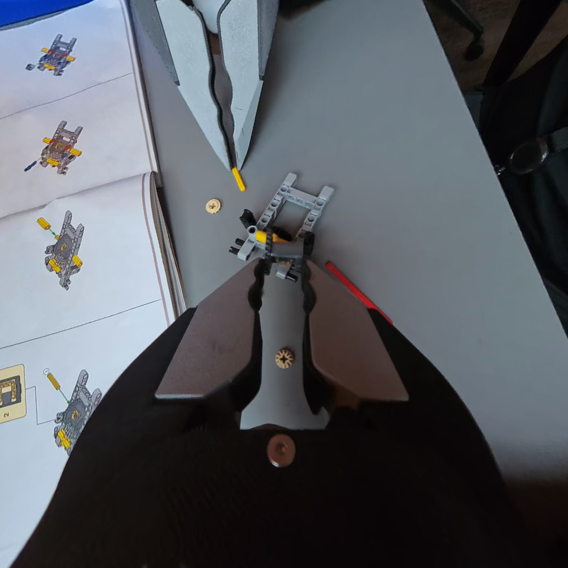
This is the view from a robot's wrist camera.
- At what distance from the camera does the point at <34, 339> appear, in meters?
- 0.190 m
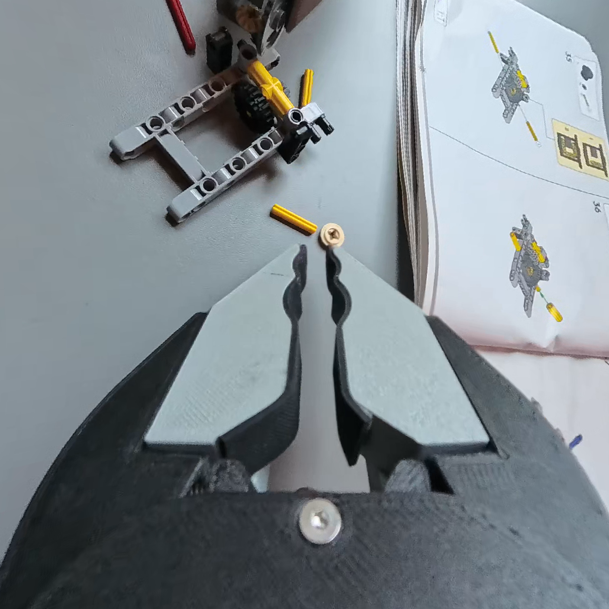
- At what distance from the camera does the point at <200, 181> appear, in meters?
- 0.145 m
